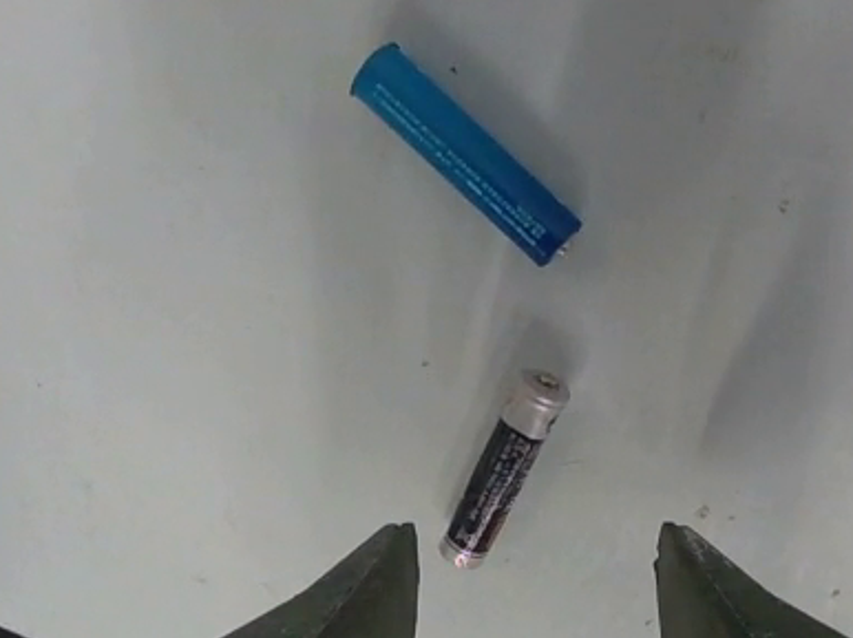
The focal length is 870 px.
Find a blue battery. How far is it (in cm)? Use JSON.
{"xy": [403, 96], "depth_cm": 13.9}
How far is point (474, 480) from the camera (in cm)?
16.7
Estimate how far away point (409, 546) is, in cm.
14.6
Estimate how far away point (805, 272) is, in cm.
14.1
